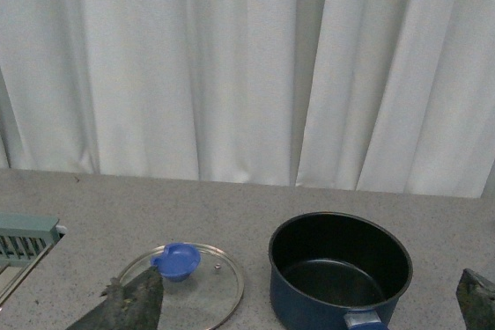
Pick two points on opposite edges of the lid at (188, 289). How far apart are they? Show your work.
Real span ≈ 12.5 cm
Edges: (163, 246), (212, 329)
Span in the image = sqrt((212 - 163)^2 + (329 - 246)^2) = 96 px
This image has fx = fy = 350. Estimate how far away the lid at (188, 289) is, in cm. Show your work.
Depth = focal length * real span / span in the image = 350 * 12.5 / 96 = 45.6 cm
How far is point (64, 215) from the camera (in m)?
0.599
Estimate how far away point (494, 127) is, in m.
0.642
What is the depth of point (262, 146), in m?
0.667
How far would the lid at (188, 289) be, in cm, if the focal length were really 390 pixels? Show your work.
Depth = focal length * real span / span in the image = 390 * 12.5 / 96 = 50.8 cm
